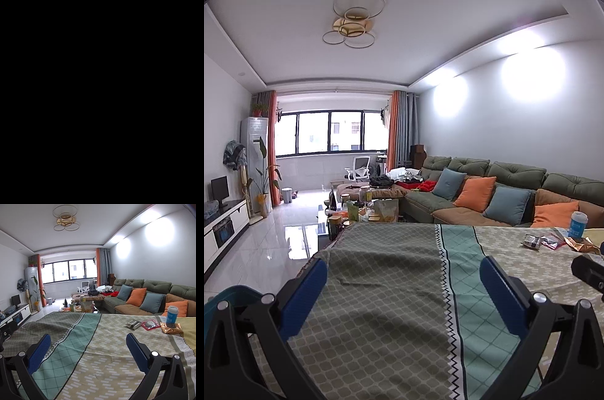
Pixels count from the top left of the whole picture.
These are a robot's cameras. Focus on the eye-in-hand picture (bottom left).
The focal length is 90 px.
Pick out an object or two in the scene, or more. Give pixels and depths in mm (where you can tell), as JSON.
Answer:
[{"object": "blue cup", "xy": [172, 314]}, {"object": "cloth-covered bench", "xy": [104, 347], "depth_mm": 235}]

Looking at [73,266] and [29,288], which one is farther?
[73,266]

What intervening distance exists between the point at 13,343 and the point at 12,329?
0.21 meters

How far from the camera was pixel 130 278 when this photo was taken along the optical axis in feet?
8.77

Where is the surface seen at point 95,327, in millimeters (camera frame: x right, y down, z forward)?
(-8, 96, 346)

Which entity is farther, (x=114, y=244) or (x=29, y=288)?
(x=114, y=244)

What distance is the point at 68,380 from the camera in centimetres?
12.6

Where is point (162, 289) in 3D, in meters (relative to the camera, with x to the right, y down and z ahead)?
(1.131, -0.224, 1.317)

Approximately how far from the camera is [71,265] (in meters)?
4.73

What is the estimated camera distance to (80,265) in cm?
486.1

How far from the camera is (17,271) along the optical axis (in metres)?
2.11

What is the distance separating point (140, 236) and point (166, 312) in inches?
78.94

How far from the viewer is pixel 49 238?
201.7 centimetres

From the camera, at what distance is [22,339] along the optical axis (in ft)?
0.73

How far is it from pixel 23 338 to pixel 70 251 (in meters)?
4.07

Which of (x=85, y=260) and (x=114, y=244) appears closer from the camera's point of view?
(x=114, y=244)

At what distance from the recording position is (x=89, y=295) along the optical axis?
285.0 cm

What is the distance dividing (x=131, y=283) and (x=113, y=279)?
4.597ft
